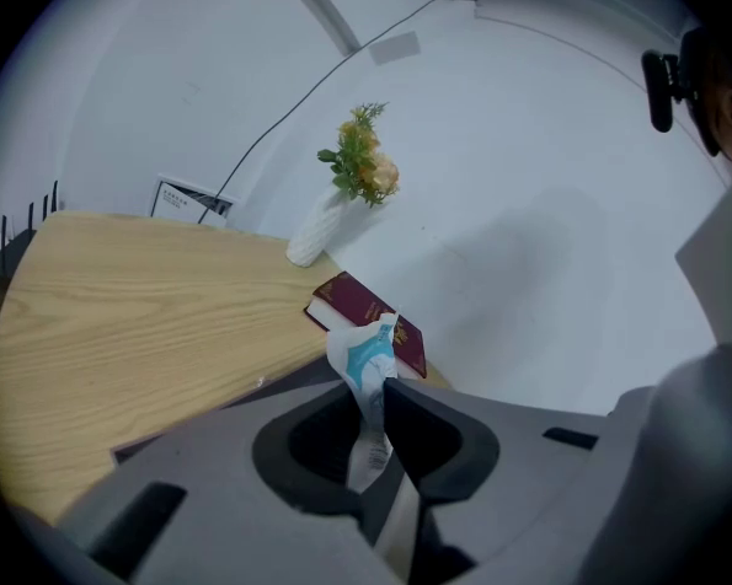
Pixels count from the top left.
In this image, which is closer: the spot at <426, 286> or the spot at <294, 411>?
The spot at <294, 411>, I think.

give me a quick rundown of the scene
A gripper with dark fingers is holding a crumpled white and blue packet at the edge of a light wood table. Behind it are a dark red book and a white vase with yellow and peach flowers, against a plain pale wall. A dark cable runs down the wall behind the table.

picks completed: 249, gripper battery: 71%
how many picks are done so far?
249 picks have been completed so far.

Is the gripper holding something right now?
Yes, it is.

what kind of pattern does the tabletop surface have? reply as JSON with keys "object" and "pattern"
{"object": "tabletop", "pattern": "wood grain"}

How far does the camera sit from the maroon book @ <362, 315> (cm)?
Estimated at 29.9 cm.

